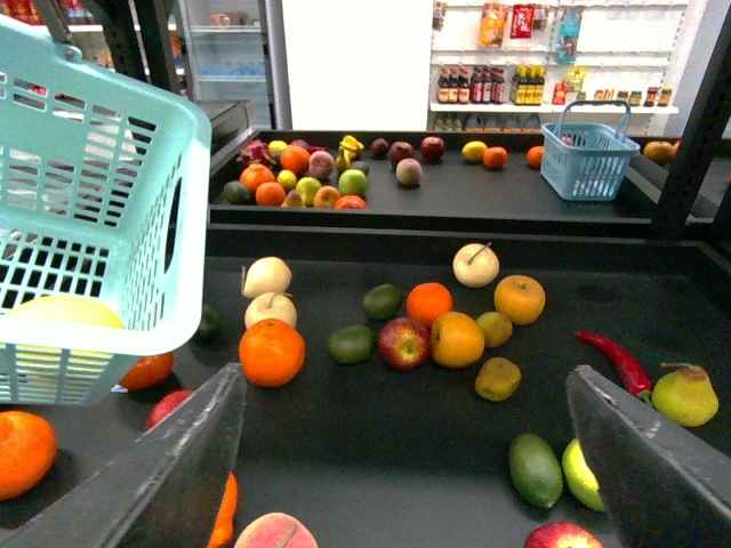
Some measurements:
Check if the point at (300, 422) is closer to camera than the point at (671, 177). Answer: yes
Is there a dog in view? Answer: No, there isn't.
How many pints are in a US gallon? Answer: There are eight pints in a US gallon.
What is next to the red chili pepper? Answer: A yellow-green pear.
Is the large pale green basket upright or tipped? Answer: The large pale green basket is tipped toward the camera.
